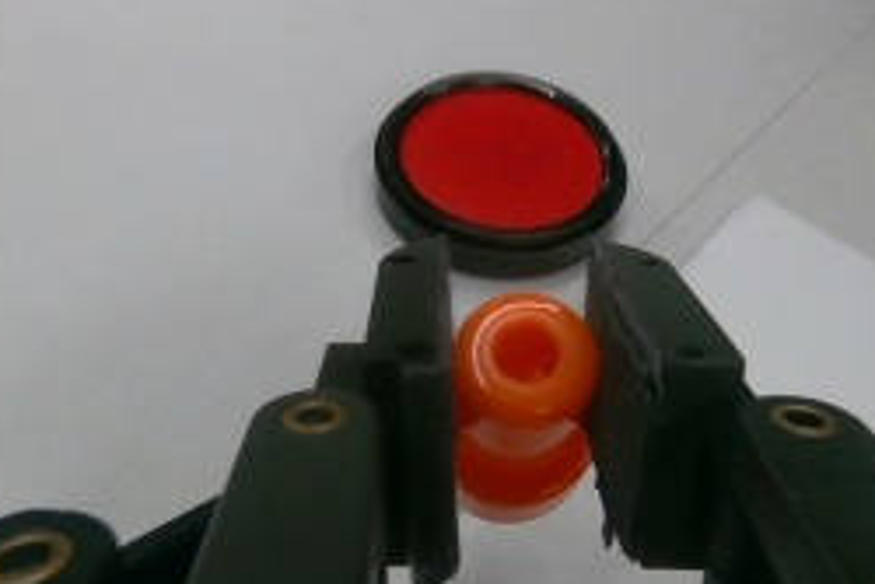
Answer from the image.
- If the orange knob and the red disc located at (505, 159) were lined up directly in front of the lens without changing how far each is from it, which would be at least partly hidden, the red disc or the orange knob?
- The red disc
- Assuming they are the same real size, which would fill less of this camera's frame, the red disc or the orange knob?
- The red disc
